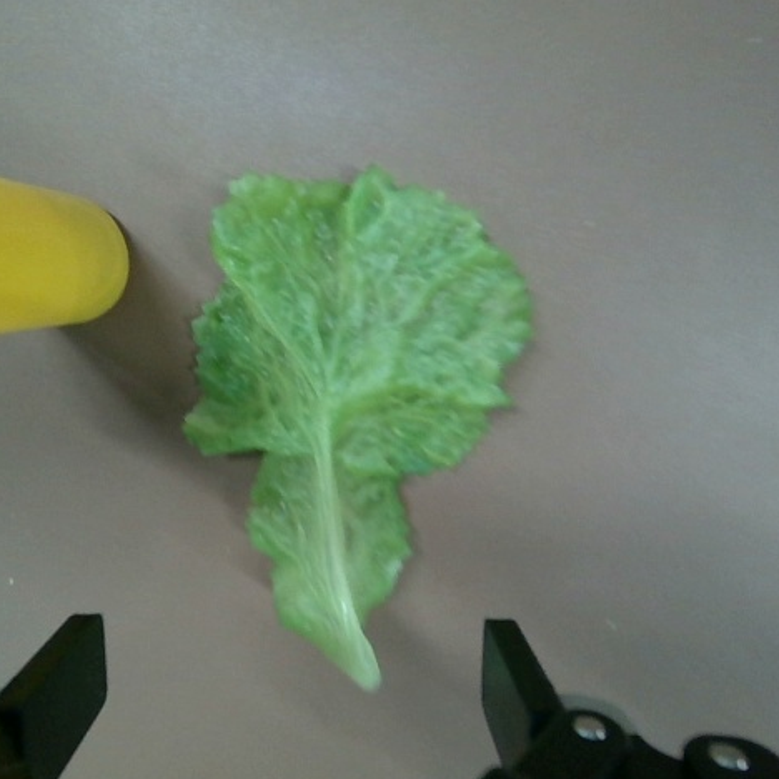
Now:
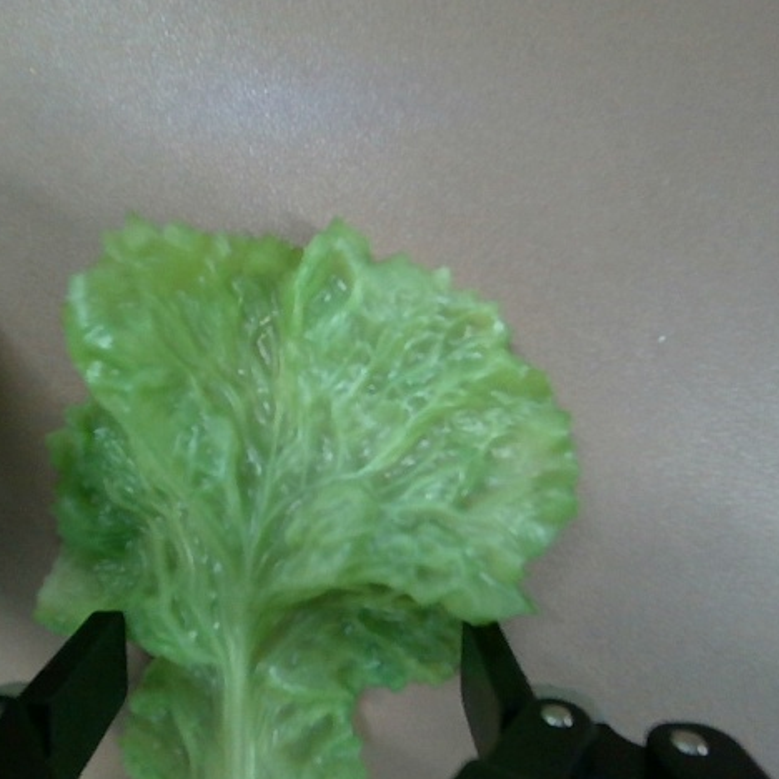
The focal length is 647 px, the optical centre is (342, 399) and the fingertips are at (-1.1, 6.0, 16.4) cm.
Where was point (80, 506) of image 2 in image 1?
[215, 367]
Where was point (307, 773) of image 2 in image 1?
[371, 525]
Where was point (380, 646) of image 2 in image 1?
[412, 446]
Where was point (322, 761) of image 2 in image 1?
[379, 519]
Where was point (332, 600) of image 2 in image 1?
[381, 411]
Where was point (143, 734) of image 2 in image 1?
[265, 508]
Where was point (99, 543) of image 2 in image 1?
[227, 391]
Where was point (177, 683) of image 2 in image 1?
[286, 469]
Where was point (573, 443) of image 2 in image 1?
[528, 294]
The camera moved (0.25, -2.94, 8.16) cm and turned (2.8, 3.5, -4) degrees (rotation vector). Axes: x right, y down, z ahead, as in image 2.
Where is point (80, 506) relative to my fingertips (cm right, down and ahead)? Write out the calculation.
Match in image 1: (215, 367)
Lens distortion: small
With the camera's turn undone = (215, 367) rotated by (-2.8, -3.5, 4) degrees = (175, 388)
Disparity in y = 388 - 506 = -118 px
Pixels from centre = 388 - 399 = -11 px
Depth = (focal length * move down - pixels from centre * move ahead) / disparity = (647 * (-2.94) - (-11) * 8.16) / (-118) = (-1902.18 - (-89.76)) / (-118) = -1812.42 / (-118) = 15.4 cm
Right of the camera = (x - centre x) * depth / focal length = (80 - 342) * 15.4 / 647 = -6.2 cm
Down from the camera = (y - centre y) * depth / focal length = (506 - 399) * 15.4 / 647 = 2.5 cm
Offset = (right, down, depth) - fingertips = (-6.2, 2.5, 15.4) - (-1.1, 6.0, 16.4) = (-5.1, -3.5, -1.0) cm
Would the fingertips close on that exact spot? no
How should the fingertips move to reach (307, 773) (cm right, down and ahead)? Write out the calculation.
Match in image 1: (371, 525)
Lens distortion: small
With the camera's turn undone = (371, 525) rotated by (-2.8, -3.5, 4) degrees = (322, 558)
Disparity in y = 558 - 773 = -215 px
Pixels from centre = 558 - 399 = 159 px
Depth = (focal length * move down - pixels from centre * move ahead) / disparity = (647 * (-2.94) - 159 * 8.16) / (-215) = (-1902.18 - 1297.44) / (-215) = -3199.62 / (-215) = 14.9 cm
Right of the camera = (x - centre x) * depth / focal length = (307 - 342) * 14.9 / 647 = -0.8 cm
Down from the camera = (y - centre y) * depth / focal length = (773 - 399) * 14.9 / 647 = 8.6 cm
Offset = (right, down, depth) - fingertips = (-0.8, 8.6, 14.9) - (-1.1, 6.0, 16.4) = (0.3, 2.6, -1.5) cm
Would the fingertips close on that exact spot? no
